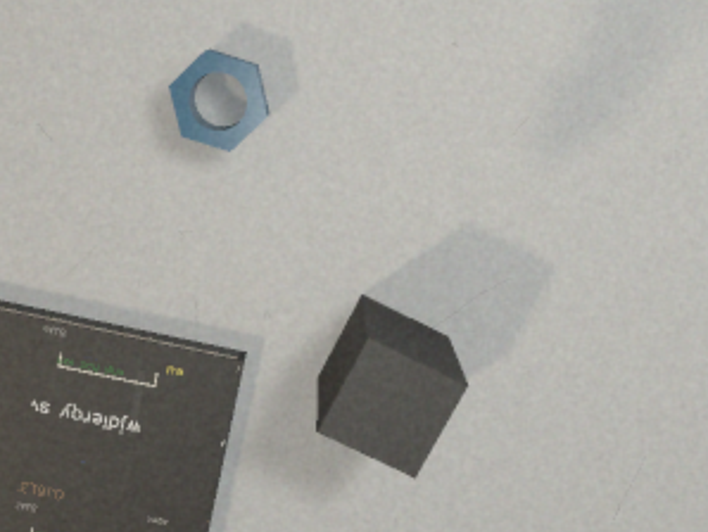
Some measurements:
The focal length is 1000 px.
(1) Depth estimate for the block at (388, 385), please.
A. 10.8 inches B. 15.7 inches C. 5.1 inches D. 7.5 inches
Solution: A
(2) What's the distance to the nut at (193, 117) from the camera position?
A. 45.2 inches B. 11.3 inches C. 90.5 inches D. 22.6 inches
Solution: B
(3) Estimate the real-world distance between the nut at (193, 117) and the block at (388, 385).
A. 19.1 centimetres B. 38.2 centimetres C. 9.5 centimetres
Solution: C
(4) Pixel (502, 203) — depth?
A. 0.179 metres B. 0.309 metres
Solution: B
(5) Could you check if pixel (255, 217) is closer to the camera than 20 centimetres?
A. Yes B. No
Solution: B
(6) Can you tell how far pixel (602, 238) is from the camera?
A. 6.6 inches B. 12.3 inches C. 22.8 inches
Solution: B
